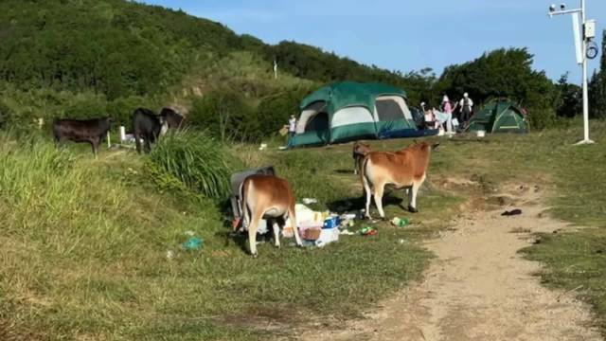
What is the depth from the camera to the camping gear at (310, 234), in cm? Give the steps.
Edges: (300, 233), (320, 233)
Physical size parallel to the image plane: about 29.5 cm
Size in pixels = 320 - 300 = 20 px
Focal length: about 760 px
Depth = focal length * physical size / size in pixels = 760 * 29.5 / 20 = 1121.0 cm
